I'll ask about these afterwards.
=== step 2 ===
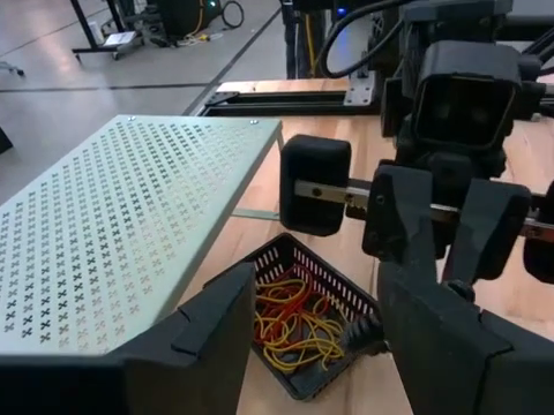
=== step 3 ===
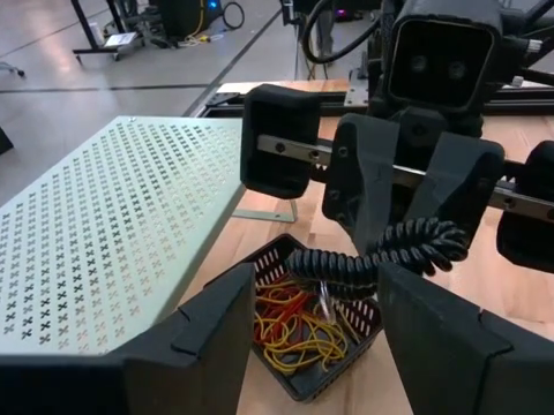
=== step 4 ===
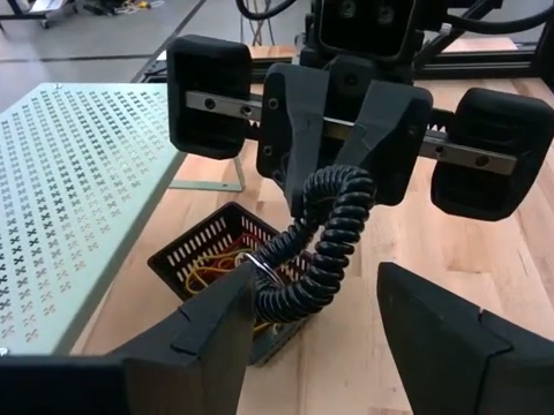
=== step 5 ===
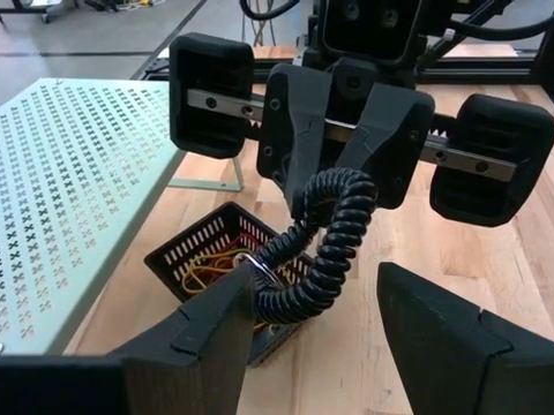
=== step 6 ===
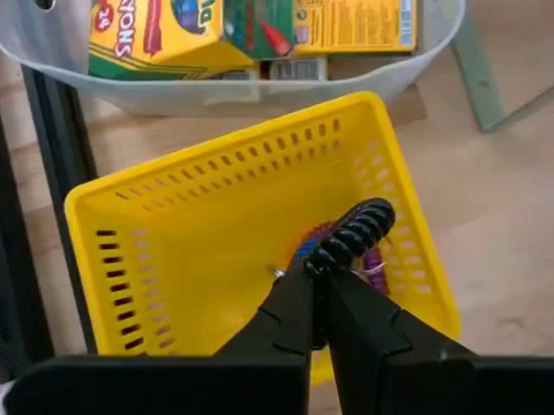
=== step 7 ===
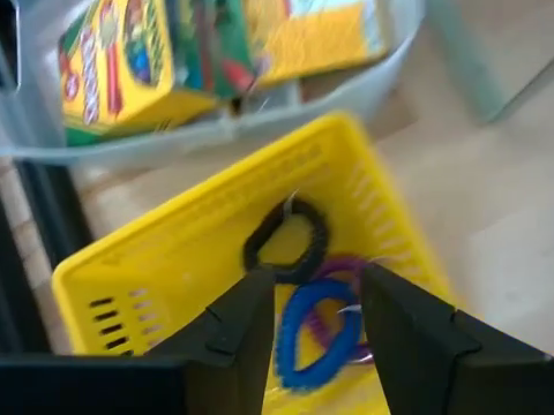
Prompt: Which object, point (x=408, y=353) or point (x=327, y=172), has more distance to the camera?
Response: Point (x=327, y=172) is the farther one.

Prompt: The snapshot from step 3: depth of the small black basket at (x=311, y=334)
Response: About 38.0 centimetres.

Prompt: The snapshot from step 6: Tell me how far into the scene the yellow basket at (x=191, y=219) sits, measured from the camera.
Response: Maybe 23.0 centimetres.

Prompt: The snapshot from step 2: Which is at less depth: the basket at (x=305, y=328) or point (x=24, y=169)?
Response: The basket at (x=305, y=328) is the nearer one.

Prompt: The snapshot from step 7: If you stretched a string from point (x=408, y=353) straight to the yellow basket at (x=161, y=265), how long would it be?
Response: They're about 17.0 centimetres apart.

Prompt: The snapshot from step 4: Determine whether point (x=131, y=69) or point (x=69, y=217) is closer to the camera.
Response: I'd say point (x=69, y=217).

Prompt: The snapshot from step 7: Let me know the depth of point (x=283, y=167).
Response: 17.4 centimetres or so.

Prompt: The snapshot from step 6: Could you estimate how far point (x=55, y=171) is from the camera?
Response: 22.7 centimetres from the camera.

